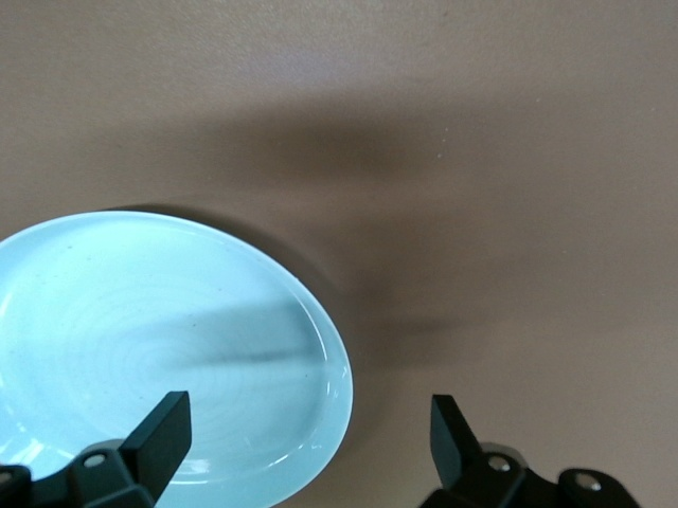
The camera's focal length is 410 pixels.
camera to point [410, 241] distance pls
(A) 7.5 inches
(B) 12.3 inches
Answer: A
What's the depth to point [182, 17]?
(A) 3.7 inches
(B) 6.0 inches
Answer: B
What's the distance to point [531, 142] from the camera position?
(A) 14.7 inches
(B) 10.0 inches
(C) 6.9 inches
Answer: C
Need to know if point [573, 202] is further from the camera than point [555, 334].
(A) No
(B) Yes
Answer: A
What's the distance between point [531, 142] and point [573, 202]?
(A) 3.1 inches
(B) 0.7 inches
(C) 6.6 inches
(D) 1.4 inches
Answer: D
